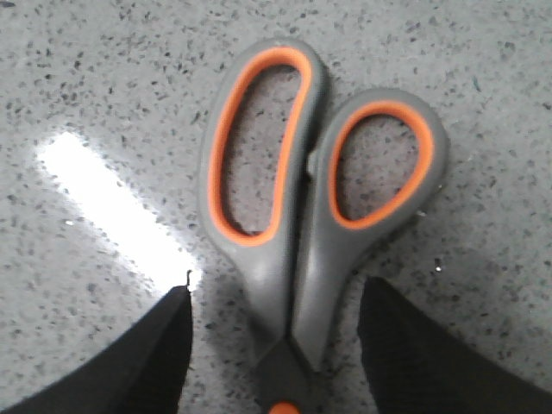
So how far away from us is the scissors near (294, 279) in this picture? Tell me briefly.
13.6 centimetres.
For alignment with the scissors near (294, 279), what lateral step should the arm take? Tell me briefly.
My estimate is 0.5 centimetres to the right.
